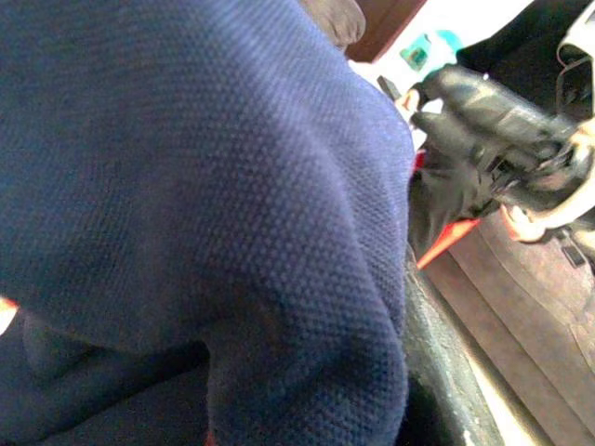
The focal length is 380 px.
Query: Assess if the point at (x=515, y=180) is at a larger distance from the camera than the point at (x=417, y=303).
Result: yes
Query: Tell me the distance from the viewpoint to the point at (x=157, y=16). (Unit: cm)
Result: 5.4
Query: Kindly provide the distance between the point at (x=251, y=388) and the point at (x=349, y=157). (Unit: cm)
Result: 3.8
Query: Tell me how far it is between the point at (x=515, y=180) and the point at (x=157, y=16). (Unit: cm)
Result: 24.3
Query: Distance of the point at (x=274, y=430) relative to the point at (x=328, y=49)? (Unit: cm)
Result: 6.1
